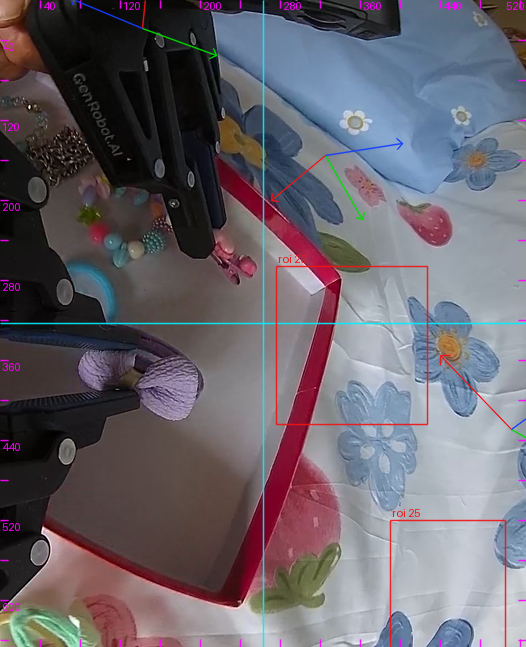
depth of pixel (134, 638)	95 millimetres
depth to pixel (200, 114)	144 millimetres
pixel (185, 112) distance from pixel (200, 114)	8 millimetres
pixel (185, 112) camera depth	142 millimetres
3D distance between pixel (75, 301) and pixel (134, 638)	152 millimetres
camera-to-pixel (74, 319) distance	79 millimetres
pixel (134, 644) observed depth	93 millimetres
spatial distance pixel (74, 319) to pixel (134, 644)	151 millimetres
